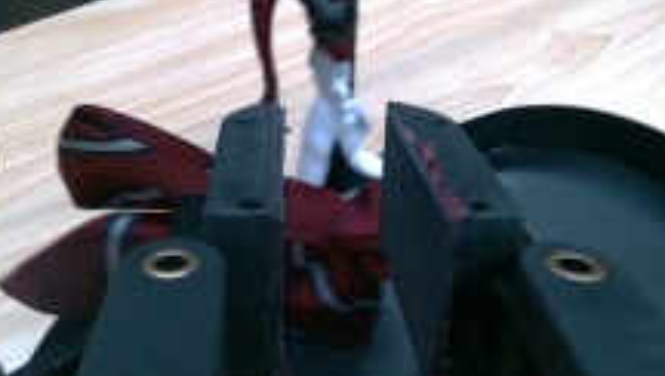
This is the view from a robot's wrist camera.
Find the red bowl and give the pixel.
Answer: No red bowl in this image
From the point at 38,152, how far is the point at 20,189, in centimeters?
Answer: Roughly 2.2 centimeters
